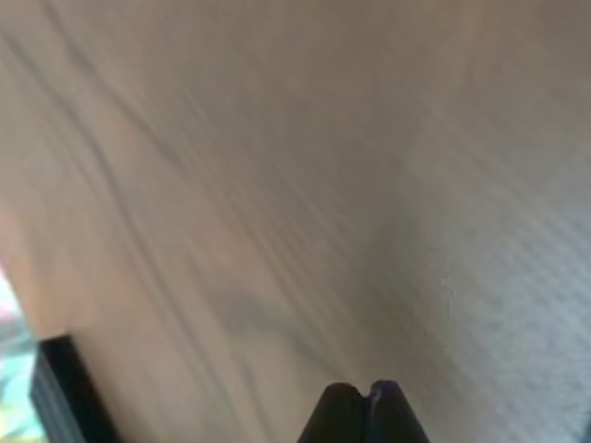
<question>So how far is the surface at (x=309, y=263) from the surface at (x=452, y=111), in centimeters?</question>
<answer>9.2</answer>
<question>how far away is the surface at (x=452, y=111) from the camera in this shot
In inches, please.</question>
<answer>7.8</answer>
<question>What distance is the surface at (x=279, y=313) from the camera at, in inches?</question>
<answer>11.2</answer>
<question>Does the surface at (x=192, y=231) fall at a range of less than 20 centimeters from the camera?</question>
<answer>no</answer>
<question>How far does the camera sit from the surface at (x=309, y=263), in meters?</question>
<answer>0.264</answer>
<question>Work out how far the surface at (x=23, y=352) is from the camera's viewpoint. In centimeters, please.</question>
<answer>111.6</answer>
